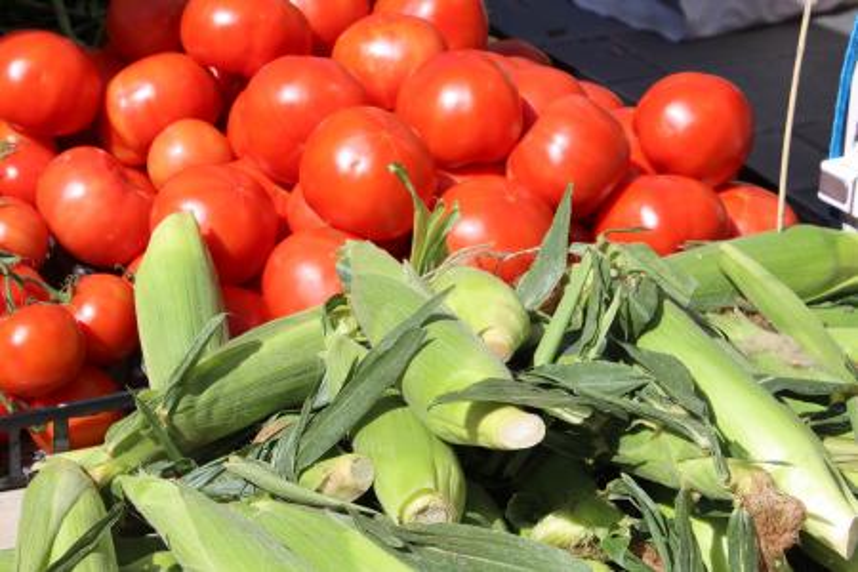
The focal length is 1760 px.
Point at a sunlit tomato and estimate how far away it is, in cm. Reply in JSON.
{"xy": [664, 212], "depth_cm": 126.6}
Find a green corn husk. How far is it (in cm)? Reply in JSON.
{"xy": [437, 355], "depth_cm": 96.0}
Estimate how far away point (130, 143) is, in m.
1.364
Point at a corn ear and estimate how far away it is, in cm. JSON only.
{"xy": [410, 466], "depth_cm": 93.8}
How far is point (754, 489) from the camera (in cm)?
93.1
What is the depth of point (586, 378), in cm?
96.2
